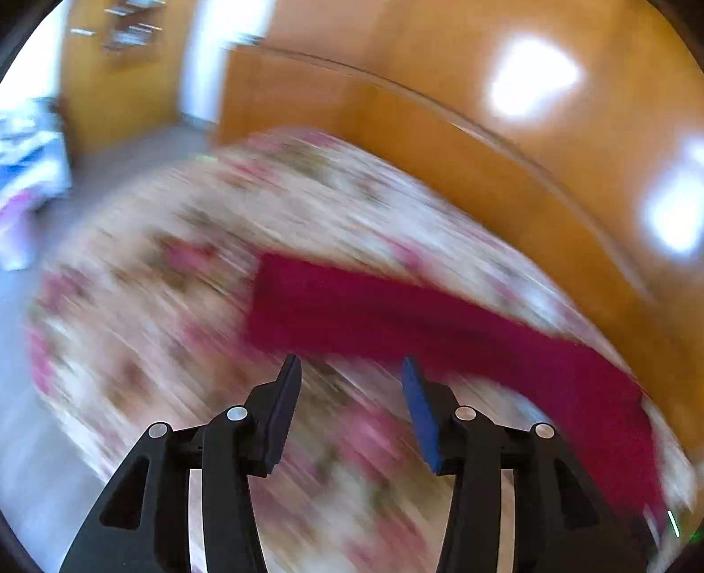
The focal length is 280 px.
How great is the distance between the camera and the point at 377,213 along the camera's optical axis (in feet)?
1.13

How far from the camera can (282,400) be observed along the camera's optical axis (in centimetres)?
8.6

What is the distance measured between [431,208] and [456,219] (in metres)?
0.05

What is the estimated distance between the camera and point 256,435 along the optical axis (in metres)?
0.07

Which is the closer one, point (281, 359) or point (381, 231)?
point (281, 359)

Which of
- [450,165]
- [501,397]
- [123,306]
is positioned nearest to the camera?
[123,306]

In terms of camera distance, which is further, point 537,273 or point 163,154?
point 163,154

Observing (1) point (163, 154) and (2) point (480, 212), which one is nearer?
(2) point (480, 212)

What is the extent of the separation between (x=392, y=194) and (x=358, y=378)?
28.5 centimetres

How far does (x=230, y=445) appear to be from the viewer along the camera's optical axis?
6.1 cm

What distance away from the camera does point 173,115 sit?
153.4cm

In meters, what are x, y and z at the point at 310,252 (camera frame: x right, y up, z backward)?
(-0.041, 0.033, -0.266)

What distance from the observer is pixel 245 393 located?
16.6 cm

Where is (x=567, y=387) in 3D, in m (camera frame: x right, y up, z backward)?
(0.271, -0.124, -0.249)

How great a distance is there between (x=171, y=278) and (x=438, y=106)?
517 millimetres

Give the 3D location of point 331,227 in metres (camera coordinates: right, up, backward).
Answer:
(-0.023, 0.065, -0.299)

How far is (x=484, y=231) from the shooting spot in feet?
1.44

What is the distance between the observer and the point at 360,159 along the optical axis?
42.1 cm

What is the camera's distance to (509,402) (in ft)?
0.76

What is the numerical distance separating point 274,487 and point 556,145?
601 mm

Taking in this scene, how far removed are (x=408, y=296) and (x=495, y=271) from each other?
0.565 ft

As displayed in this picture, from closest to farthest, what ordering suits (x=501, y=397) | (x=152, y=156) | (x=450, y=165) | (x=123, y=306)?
1. (x=123, y=306)
2. (x=501, y=397)
3. (x=450, y=165)
4. (x=152, y=156)

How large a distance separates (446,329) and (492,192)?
0.36 meters
